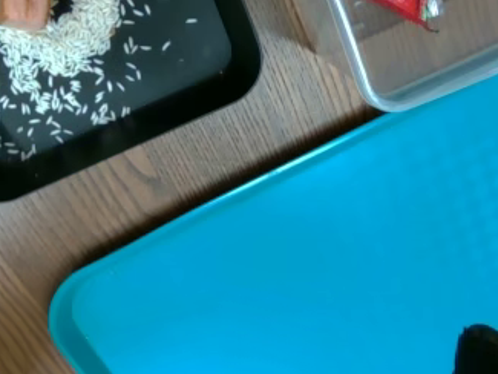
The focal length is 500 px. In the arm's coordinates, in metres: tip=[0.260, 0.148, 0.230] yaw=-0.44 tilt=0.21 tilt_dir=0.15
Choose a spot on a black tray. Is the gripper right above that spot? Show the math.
Black tray: pixel (176, 97)
Where the gripper would land: (156, 96)
Offset right in the image ≈ 0.013 m
Offset up in the image ≈ 0.000 m
Image right, in the arm's axes = (cos(yaw), sin(yaw)) = (cos(-0.44), sin(-0.44)) = (0.905, -0.426)
Image up, in the arm's axes = (-sin(yaw), cos(yaw)) = (0.426, 0.905)
Move = offset right * image right + offset up * image up = 0.013 * (0.905, -0.426) + 0.000 * (0.426, 0.905) = (0.012, -0.006) m
Target = tip + move = (0.260, 0.148) + (0.012, -0.006) = (0.272, 0.142) m
Length of the move = sqrt(0.012^2 + (-0.006)^2) = 0.013 m
Lined up (within 0.02 m)? 0.013 < 0.02, so yes
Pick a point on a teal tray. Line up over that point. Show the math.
Teal tray: pixel (261, 327)
Where the gripper would land: (156, 96)
Offset right in the image ≈ 0.076 m
Offset up in the image ≈ -0.184 m
Image right, in the arm's axes = (cos(yaw), sin(yaw)) = (cos(-0.44), sin(-0.44)) = (0.905, -0.426)
Image up, in the arm's axes = (-sin(yaw), cos(yaw)) = (0.426, 0.905)
Move = offset right * image right + offset up * image up = 0.076 * (0.905, -0.426) + (-0.184) * (0.426, 0.905) = (-0.010, -0.199) m
Target = tip + move = (0.260, 0.148) + (-0.010, -0.199) = (0.250, -0.051) m
Length of the move = sqrt((-0.010)^2 + (-0.199)^2) = 0.199 m
Lined up before moving (within 0.02 m)? 0.199 >= 0.02, so no
